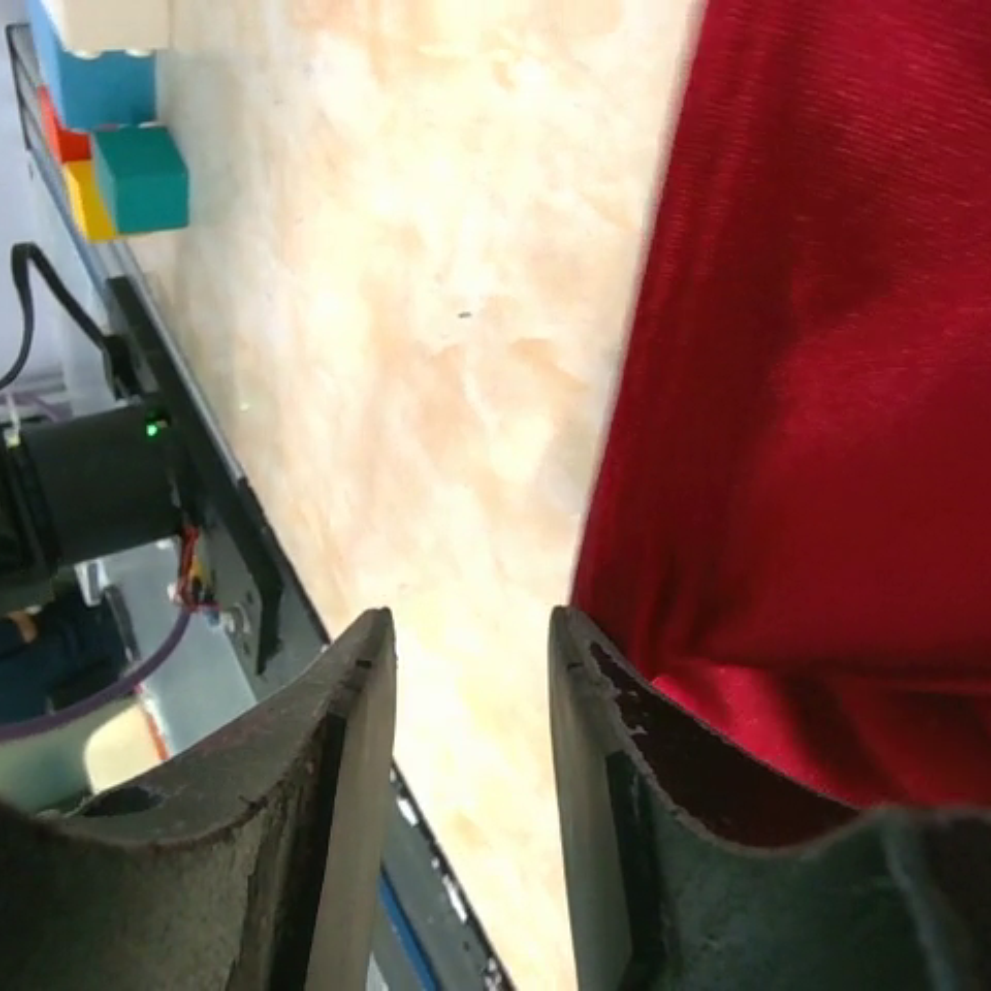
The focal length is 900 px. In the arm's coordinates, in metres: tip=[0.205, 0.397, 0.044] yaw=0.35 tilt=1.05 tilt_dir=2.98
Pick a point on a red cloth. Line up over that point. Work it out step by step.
Red cloth: at (979, 546)
Where the gripper would land: (579, 587)
Offset right in the image ≈ 0.065 m
Offset up in the image ≈ 0.036 m
Image right, in the arm's axes = (cos(yaw), sin(yaw)) = (cos(0.35), sin(0.35)) = (0.939, 0.343)
Image up, in the arm's axes = (-sin(yaw), cos(yaw)) = (-0.343, 0.939)
Move = offset right × image right + offset up × image up = 0.065 × (0.939, 0.343) + 0.036 × (-0.343, 0.939) = (0.049, 0.056) m
Goal = tip + move = (0.205, 0.397) + (0.049, 0.056) = (0.254, 0.453) m
Length of the move = √(0.049² + 0.056²) = 0.074 m
Already lined up (within 0.02 m)? 0.074 ≥ 0.02, so no
